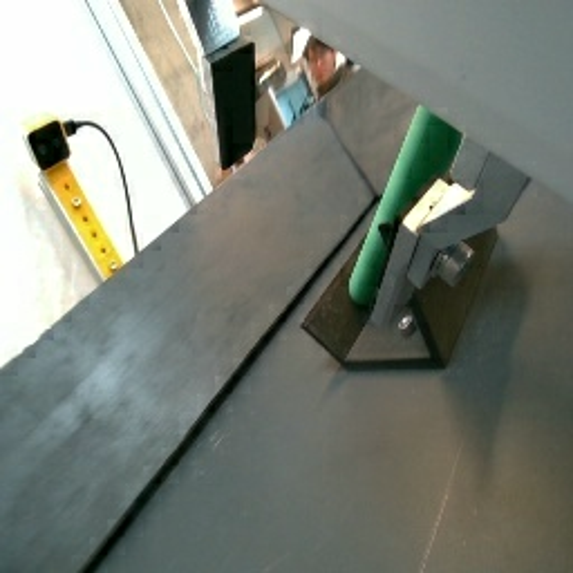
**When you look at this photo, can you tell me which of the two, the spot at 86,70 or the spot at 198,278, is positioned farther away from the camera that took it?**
the spot at 86,70

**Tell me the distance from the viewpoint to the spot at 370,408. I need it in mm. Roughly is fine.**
220mm

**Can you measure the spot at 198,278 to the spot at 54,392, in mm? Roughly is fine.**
179mm

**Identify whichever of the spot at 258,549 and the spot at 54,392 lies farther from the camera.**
the spot at 54,392

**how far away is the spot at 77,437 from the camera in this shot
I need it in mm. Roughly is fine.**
333mm

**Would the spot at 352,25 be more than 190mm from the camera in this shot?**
nope

